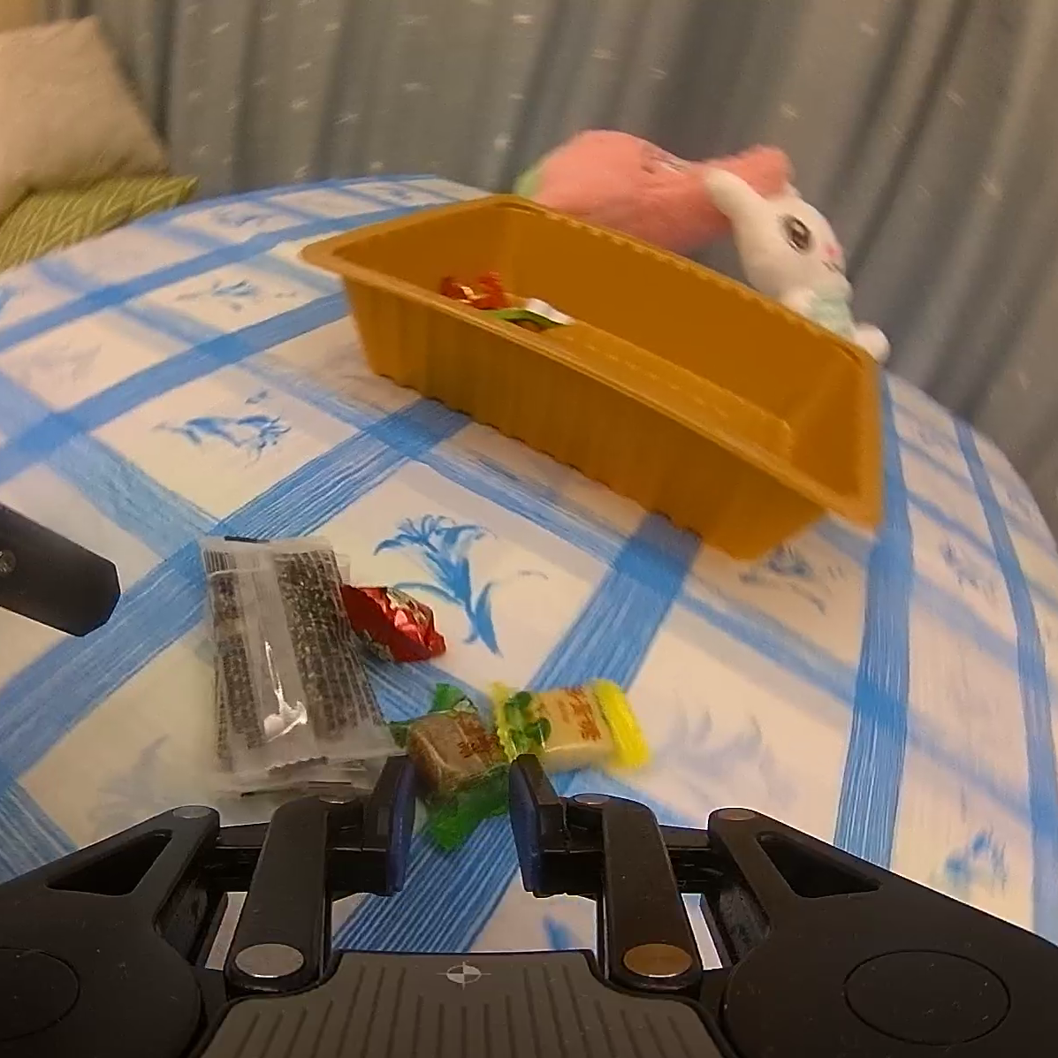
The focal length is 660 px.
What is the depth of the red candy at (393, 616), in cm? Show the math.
Actual size ≈ 2.1 cm
Endpoints: (390, 661), (395, 589)
Size in pixels = sqrt((395 - 390)^2 + (661 - 589)^2) = 72 px
Distance = focal length * actual size / size in pixels = 660 * 2.1 / 72 = 19.2 cm
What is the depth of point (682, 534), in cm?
27.5
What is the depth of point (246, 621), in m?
0.17
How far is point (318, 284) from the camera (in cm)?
38.3
